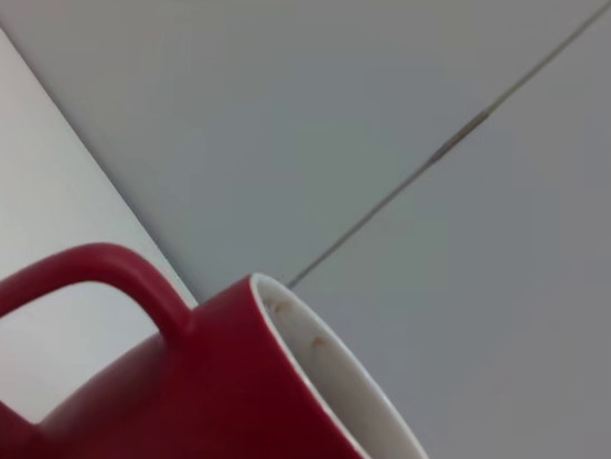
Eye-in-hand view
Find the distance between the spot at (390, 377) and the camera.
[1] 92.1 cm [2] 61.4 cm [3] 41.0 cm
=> 3
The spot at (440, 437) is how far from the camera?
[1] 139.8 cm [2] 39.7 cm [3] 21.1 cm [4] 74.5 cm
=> 2
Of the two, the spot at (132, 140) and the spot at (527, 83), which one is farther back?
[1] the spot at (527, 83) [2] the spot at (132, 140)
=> 2
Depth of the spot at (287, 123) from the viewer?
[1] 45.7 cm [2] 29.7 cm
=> 1
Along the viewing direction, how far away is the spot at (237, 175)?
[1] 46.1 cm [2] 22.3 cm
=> 1
